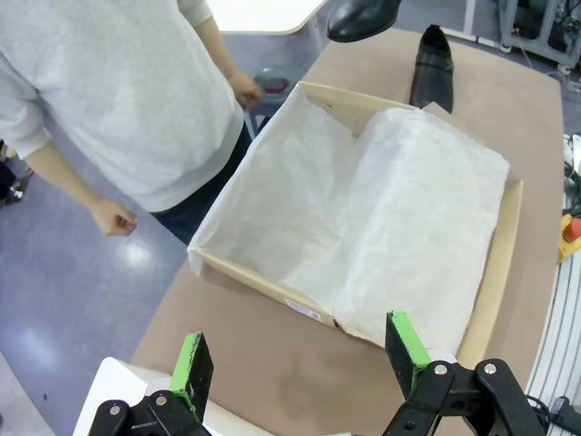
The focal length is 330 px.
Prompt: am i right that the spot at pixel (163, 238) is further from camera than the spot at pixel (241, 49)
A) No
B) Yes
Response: A

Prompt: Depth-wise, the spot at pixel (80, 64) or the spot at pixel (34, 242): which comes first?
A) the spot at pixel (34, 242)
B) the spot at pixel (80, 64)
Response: B

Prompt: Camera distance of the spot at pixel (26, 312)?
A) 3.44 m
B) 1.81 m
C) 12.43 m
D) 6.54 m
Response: B

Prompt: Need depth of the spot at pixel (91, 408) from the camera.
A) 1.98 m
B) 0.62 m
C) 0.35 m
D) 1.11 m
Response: C

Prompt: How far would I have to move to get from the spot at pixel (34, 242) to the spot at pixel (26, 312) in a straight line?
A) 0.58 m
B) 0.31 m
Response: A

